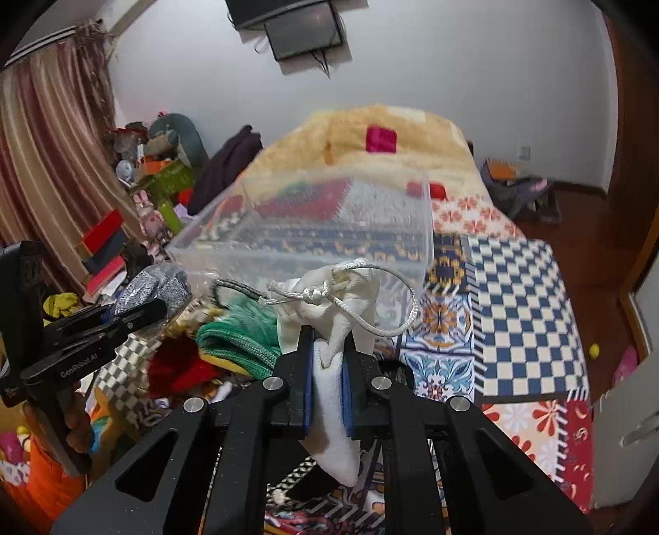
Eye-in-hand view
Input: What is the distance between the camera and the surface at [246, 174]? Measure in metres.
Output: 0.770
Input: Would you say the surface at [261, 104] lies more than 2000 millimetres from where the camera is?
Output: no
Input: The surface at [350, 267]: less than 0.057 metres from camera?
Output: no
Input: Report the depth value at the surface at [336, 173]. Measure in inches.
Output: 20.6
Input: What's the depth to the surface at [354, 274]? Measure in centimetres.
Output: 11.7
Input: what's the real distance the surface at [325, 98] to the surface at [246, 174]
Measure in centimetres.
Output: 87.1
